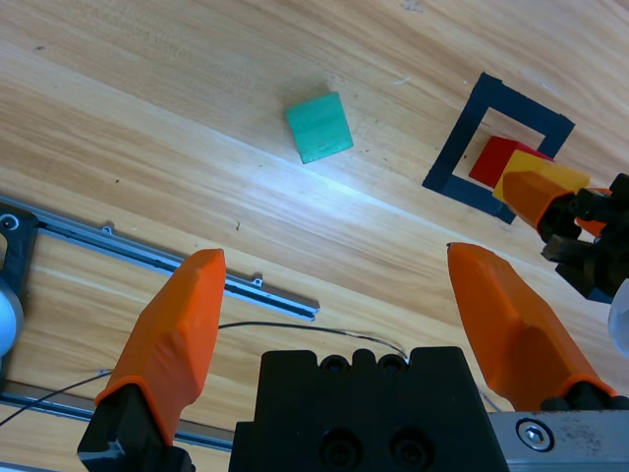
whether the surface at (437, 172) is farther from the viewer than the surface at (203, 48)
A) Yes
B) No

A

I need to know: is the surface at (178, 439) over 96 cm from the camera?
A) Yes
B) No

B

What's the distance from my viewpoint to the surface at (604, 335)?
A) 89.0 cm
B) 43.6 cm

B

